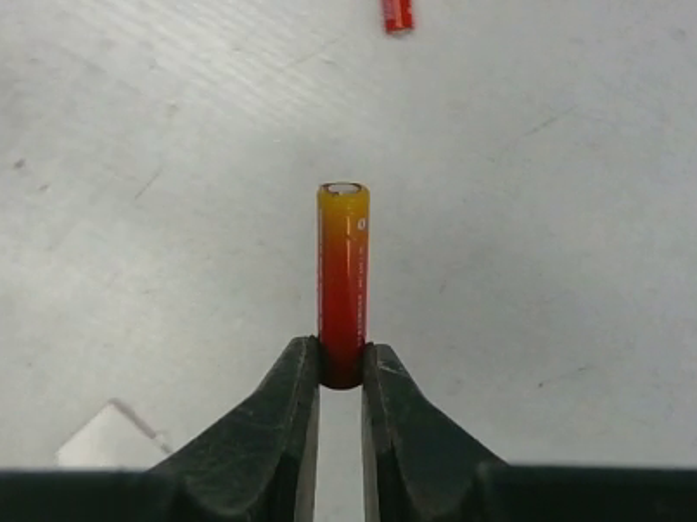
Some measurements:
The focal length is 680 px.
Determine the additional camera distance of the point at (x=471, y=147) over the point at (x=429, y=453). (Unit: mm) Just the number. -> 169
Tell me if the point at (x=213, y=306) is beyond 610 mm from the camera. -> no
depth from camera for the point at (x=689, y=234)
(Unit: mm) Just the number. -> 265
is the point at (x=293, y=35) closer than 160 mm to the camera -> no
What is the depth value of the point at (x=175, y=261)? (Unit: mm) Just the number. -> 250
At what distance from the camera does the point at (x=172, y=40) appear? (Unit: mm) Just the number. -> 237
